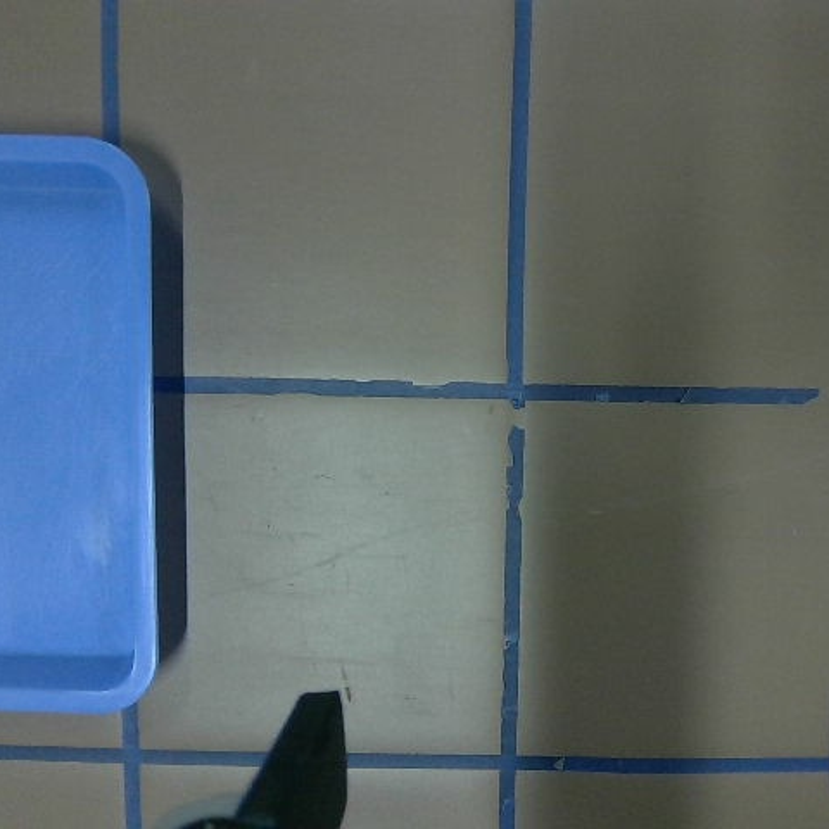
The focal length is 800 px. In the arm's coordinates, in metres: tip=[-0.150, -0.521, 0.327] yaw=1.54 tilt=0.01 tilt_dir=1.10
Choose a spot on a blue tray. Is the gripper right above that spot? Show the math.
Blue tray: at (50, 432)
Spot straight below the gripper: (536, 452)
Error right in the image: about -0.294 m
Error up in the image: about 0.015 m
Image right, in the arm's axes = (cos(yaw), sin(yaw)) = (cos(1.54), sin(1.54)) = (0.031, 1.000)
Image up, in the arm's axes = (-sin(yaw), cos(yaw)) = (-1.000, 0.031)
Move = error right * image right + error up * image up = -0.294 * (0.031, 1.000) + 0.015 * (-1.000, 0.031) = (-0.024, -0.294) m
New position = tip + move = (-0.150, -0.521) + (-0.024, -0.294) = (-0.174, -0.815) m
Length of the move = sqrt((-0.024)^2 + (-0.294)^2) = 0.295 m
Lined up (within 0.02 m)? 0.295 >= 0.02, so no
